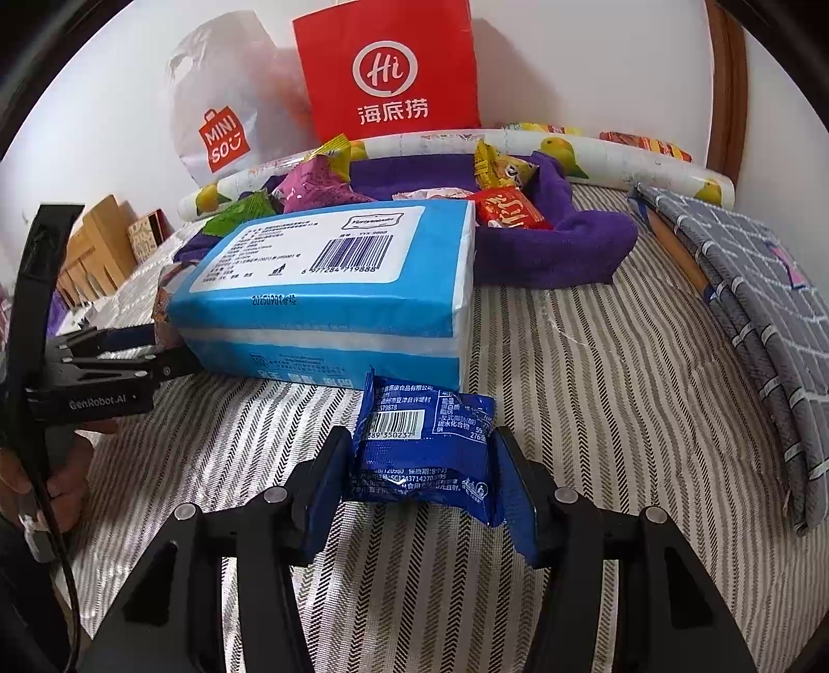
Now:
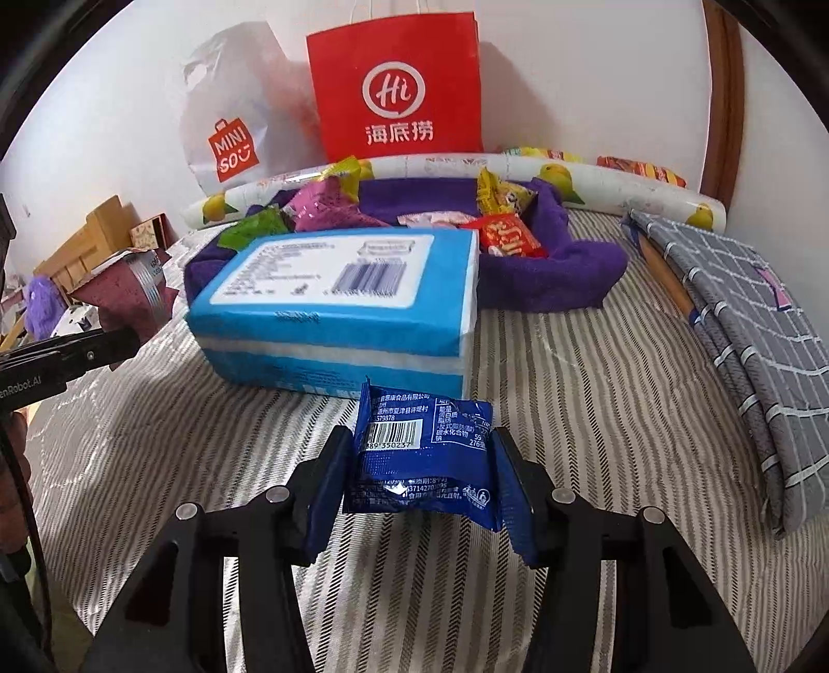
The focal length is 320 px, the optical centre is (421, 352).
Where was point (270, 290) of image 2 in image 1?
[248, 273]
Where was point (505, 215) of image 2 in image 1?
[505, 188]
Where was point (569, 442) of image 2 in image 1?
[580, 431]
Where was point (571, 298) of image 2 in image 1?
[578, 273]
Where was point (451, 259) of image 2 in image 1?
[443, 229]
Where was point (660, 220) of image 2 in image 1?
[668, 194]
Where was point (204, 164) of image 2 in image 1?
[196, 156]
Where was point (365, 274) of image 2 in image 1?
[348, 249]
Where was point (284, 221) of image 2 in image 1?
[272, 205]
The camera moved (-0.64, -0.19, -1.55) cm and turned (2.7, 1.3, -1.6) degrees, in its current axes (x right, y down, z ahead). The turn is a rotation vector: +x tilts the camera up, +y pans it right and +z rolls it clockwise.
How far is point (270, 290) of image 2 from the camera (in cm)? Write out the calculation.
In image 1: (248, 273)
Lens distortion: too large to triangulate
Estimated depth ≈ 14.2 cm
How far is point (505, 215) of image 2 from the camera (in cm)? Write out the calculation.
In image 1: (505, 188)
Lens distortion: too large to triangulate
Estimated depth ≈ 25.5 cm
